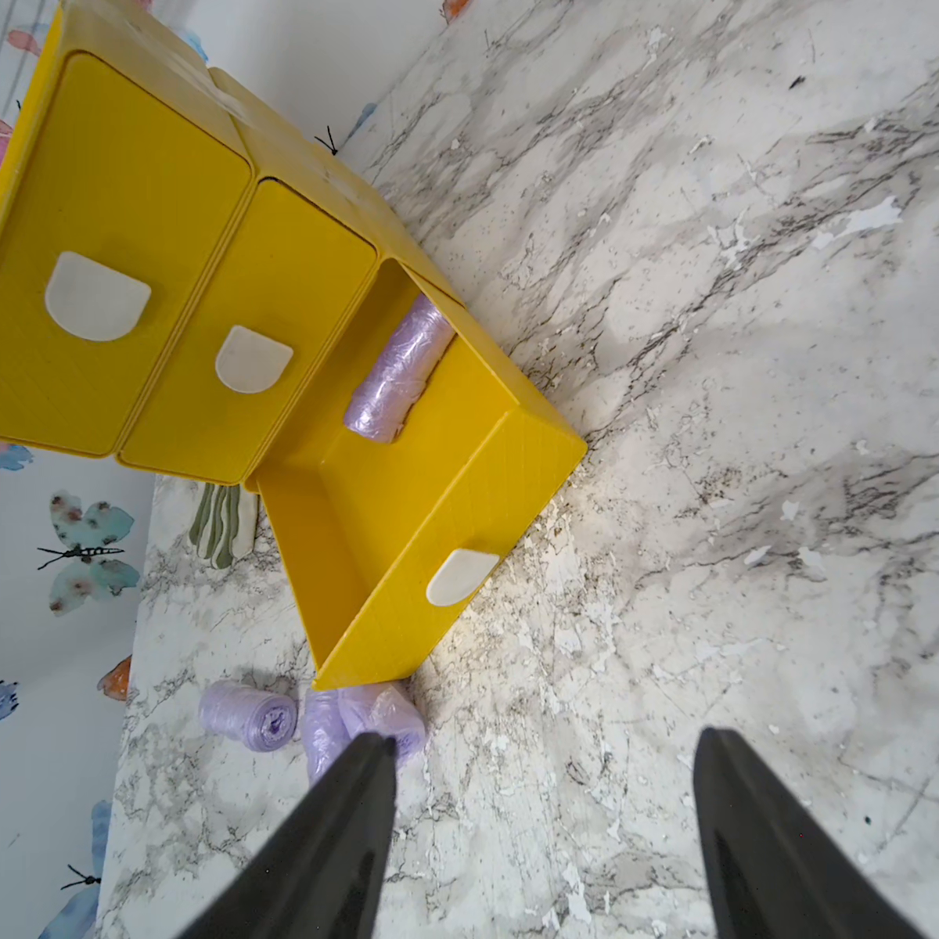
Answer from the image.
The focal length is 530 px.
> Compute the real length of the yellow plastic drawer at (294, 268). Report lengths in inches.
around 7.1 inches
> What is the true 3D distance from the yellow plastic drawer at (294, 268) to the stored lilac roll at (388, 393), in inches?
around 3.5 inches
